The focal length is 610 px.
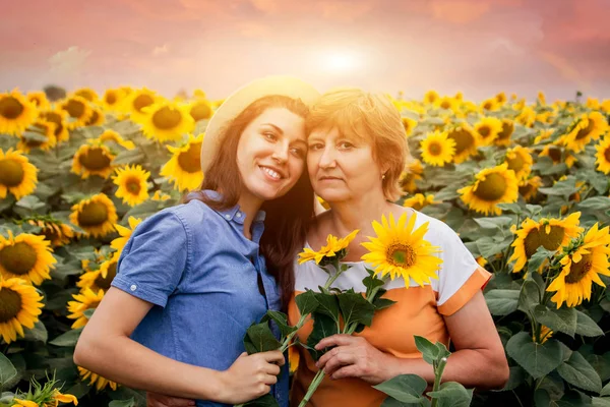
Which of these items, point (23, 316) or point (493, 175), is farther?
point (493, 175)

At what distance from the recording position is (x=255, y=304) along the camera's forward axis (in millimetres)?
2135

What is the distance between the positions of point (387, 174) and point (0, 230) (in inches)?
70.8

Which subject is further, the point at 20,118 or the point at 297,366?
the point at 20,118

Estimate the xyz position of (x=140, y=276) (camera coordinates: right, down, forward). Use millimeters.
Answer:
(-509, 226, 1887)

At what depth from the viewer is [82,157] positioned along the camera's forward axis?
3805 mm

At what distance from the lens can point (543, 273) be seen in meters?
2.67

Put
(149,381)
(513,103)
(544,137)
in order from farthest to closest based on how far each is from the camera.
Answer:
(513,103) > (544,137) > (149,381)

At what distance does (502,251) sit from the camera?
9.55 feet

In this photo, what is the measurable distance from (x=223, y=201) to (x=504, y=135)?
2.62 metres

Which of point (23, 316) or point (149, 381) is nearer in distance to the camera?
point (149, 381)

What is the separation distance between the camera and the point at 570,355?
2.25 m

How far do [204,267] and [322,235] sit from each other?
1.81ft

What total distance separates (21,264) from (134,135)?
5.93ft

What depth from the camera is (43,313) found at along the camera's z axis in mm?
3096

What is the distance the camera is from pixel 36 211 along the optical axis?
360 centimetres

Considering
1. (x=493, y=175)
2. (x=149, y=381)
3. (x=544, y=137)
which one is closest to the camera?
(x=149, y=381)

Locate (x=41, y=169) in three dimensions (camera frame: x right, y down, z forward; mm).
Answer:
(-1733, -224, 3994)

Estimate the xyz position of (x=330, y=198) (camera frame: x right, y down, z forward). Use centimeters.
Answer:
(9, -2, 221)

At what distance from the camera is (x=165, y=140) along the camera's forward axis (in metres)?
4.02

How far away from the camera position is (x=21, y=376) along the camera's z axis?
2.63 meters

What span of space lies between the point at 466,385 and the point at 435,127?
2.63 metres

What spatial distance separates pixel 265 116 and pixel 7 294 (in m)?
1.32
